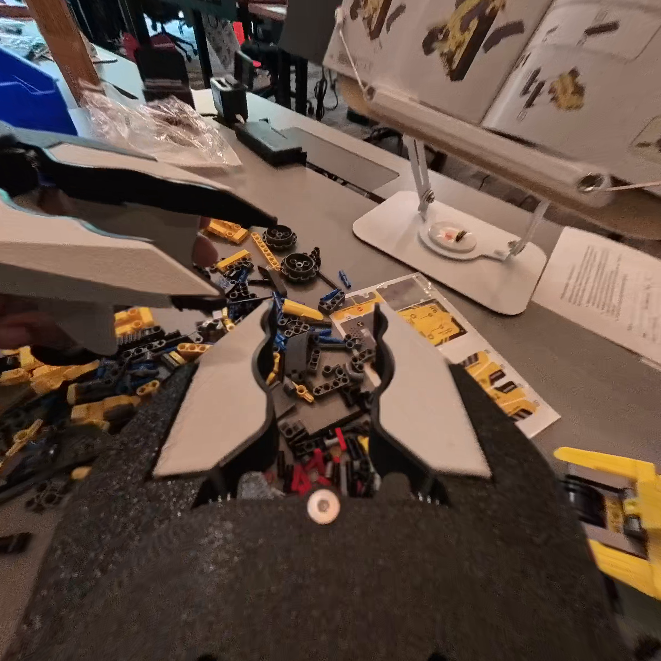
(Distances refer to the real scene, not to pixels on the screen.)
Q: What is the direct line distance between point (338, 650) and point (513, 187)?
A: About 292.4 cm.
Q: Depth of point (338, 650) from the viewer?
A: About 3.7 cm.
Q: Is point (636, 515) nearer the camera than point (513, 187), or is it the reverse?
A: Point (636, 515).
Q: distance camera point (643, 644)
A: About 15.0 cm.
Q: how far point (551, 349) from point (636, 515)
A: About 15.9 cm.
